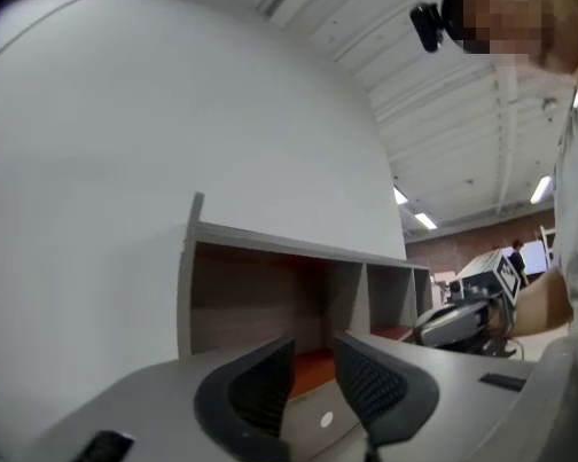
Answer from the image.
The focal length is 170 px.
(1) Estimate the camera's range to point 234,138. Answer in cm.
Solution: 39.8
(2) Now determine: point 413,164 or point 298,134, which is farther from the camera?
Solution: point 413,164
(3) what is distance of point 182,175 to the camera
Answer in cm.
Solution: 31.0
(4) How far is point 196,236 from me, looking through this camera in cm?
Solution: 17.2
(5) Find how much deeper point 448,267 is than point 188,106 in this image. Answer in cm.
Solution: 295.7
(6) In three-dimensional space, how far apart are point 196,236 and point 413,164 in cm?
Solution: 278.1
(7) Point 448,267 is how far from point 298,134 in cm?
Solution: 507.9
